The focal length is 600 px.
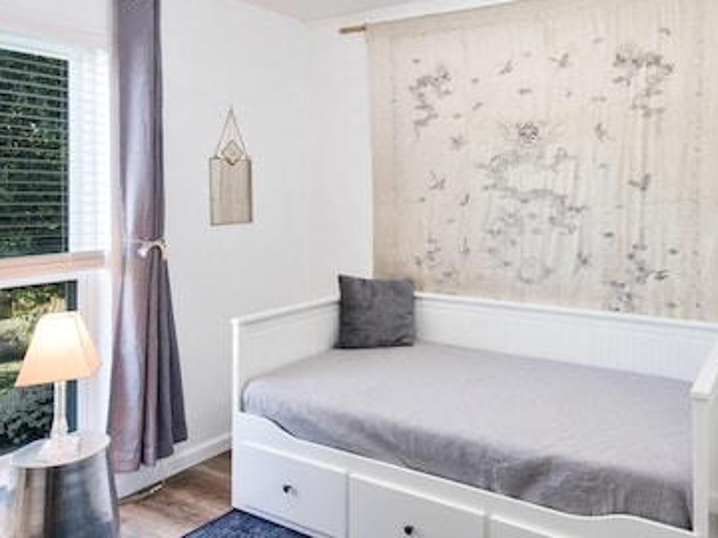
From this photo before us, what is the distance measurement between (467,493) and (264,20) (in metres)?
2.76

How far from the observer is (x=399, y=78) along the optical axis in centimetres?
329

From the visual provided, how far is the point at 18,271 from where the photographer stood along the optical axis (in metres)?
2.70

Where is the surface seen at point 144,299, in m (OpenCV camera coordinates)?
(-0.93, 0.13, 2.91)

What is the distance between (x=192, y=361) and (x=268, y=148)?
4.09ft

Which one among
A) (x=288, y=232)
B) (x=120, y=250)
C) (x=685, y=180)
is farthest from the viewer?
(x=288, y=232)

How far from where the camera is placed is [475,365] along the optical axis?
2.78 meters

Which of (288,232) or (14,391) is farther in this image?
(288,232)

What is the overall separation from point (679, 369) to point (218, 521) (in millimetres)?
2077

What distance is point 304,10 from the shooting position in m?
3.49

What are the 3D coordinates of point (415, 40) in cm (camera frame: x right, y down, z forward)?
(32, -125, 320)

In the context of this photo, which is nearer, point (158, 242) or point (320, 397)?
point (320, 397)

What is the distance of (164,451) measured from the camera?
301 centimetres

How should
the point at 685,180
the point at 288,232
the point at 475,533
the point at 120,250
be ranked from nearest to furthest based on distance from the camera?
the point at 475,533 → the point at 685,180 → the point at 120,250 → the point at 288,232

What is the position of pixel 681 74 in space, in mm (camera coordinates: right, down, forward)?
(1390, -841, 2370)

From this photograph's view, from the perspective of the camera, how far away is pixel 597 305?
8.88 feet

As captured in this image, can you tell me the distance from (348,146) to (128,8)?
1.31 metres

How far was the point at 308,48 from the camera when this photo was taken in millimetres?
3759

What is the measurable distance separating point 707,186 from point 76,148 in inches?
108

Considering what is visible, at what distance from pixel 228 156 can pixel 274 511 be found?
5.92 ft

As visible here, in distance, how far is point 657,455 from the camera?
5.76 feet

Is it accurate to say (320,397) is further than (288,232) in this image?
No

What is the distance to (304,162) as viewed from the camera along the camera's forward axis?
3.82 metres
